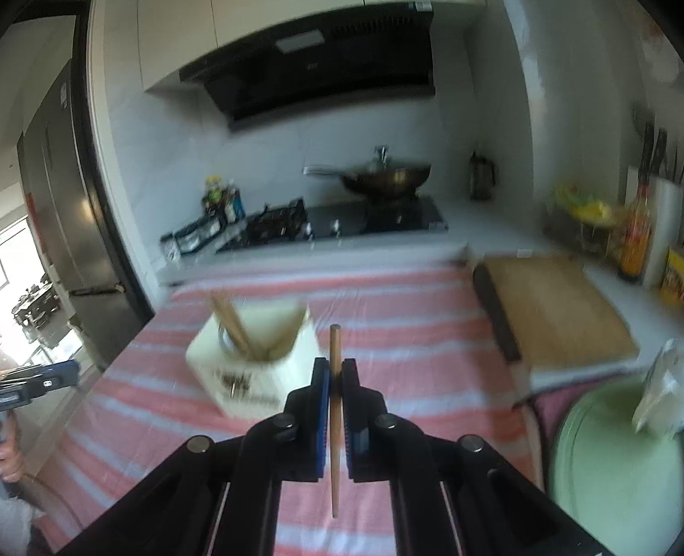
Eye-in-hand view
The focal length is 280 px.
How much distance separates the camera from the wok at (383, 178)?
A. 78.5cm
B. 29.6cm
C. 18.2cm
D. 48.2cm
A. 78.5cm
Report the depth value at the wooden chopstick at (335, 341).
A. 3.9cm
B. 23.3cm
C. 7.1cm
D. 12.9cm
D. 12.9cm
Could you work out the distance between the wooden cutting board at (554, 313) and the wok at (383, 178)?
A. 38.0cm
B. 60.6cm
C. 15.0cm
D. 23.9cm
B. 60.6cm
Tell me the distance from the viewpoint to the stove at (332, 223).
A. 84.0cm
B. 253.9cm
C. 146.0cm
A. 84.0cm
